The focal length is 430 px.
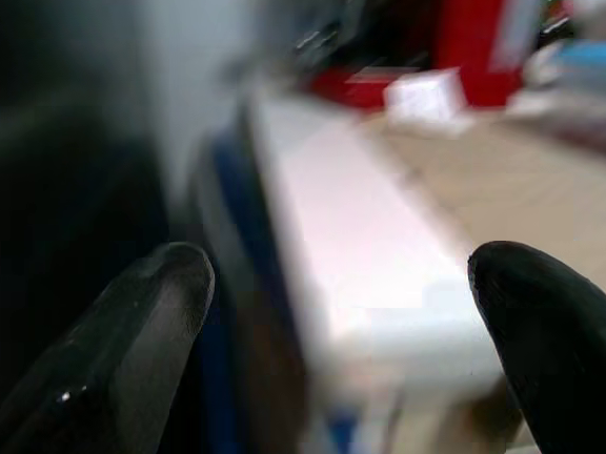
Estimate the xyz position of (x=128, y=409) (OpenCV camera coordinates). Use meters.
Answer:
(-0.026, 0.027, 0.064)

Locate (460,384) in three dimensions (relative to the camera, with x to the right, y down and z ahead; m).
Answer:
(0.075, 0.075, 0.203)

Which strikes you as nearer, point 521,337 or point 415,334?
point 521,337

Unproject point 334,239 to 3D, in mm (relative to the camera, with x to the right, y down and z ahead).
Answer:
(17, 7, 244)

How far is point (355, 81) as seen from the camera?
0.479 metres

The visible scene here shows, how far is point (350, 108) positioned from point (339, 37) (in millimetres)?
80

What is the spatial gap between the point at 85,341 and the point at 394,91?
1.511 feet

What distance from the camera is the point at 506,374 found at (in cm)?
8.8

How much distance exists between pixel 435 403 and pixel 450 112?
347 mm

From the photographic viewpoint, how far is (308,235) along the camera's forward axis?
24.6 centimetres

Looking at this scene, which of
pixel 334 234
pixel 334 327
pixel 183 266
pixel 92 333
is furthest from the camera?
pixel 334 234

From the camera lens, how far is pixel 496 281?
0.290ft

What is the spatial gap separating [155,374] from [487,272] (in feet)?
0.227

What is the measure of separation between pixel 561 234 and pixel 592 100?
19.1 centimetres

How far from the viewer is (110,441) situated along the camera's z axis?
61 mm

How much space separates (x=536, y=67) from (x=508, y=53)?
17.3 centimetres

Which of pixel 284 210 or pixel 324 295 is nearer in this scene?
pixel 324 295

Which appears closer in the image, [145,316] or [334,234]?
[145,316]

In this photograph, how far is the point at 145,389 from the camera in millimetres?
69

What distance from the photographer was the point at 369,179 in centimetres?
32.3

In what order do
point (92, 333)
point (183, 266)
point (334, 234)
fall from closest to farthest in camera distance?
point (92, 333) → point (183, 266) → point (334, 234)

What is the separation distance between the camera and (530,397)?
7.8 centimetres

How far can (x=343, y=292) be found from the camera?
0.657 feet
